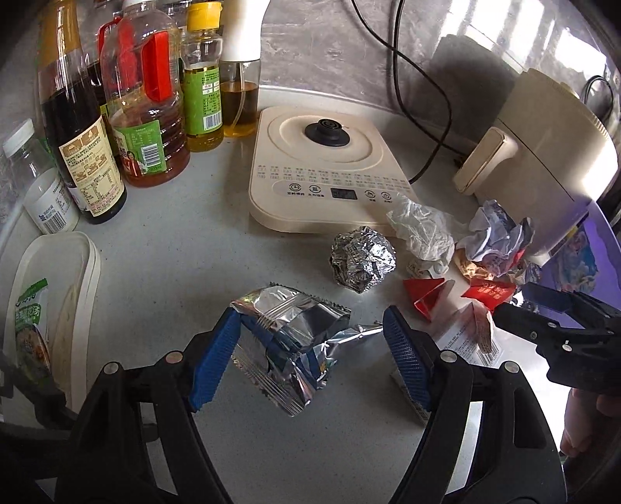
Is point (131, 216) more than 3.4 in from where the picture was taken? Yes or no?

Yes.

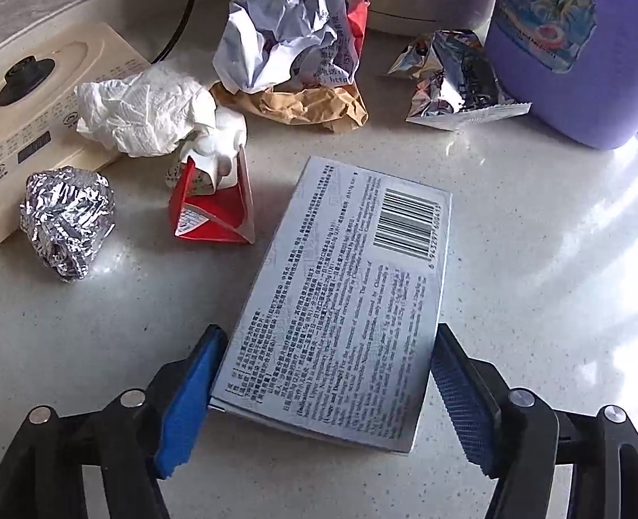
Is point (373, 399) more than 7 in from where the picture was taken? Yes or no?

No.

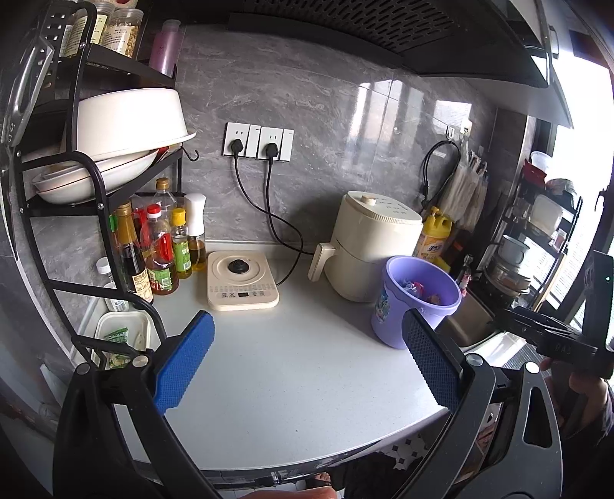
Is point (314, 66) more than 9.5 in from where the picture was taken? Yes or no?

Yes.

